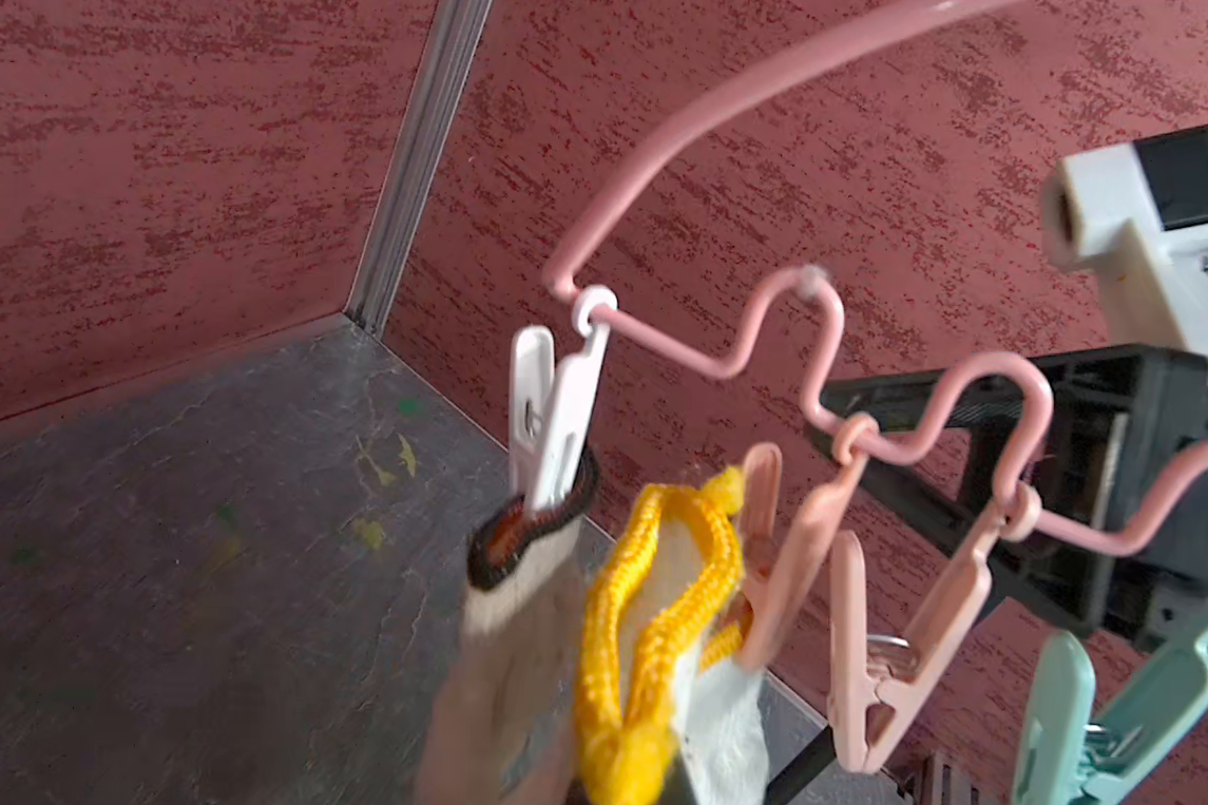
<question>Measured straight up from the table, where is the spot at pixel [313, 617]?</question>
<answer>Approximately 0 millimetres</answer>
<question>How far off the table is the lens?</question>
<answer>Approximately 458 millimetres</answer>
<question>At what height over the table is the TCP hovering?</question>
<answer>Approximately 375 millimetres</answer>
